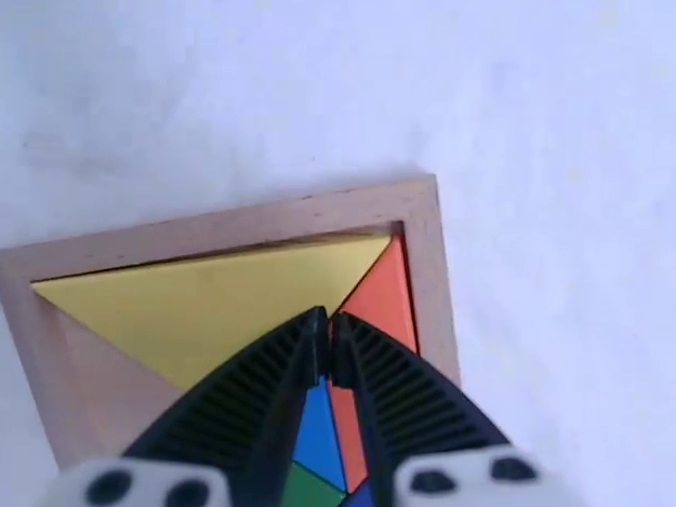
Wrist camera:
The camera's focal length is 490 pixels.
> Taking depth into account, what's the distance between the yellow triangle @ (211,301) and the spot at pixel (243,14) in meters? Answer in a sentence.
Taking depth into account, the yellow triangle @ (211,301) and the spot at pixel (243,14) are 0.072 m apart.
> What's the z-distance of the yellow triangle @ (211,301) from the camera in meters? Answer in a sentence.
From where the picture was taken, the yellow triangle @ (211,301) is about 0.129 m away.
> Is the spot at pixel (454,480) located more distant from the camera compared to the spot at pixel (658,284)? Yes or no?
No
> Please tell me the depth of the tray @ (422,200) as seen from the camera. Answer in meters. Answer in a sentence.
The camera sees the tray @ (422,200) at a depth of 0.123 m.
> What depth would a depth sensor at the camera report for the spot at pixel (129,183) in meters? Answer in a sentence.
Along the camera's viewing axis, the spot at pixel (129,183) is 0.132 m out.
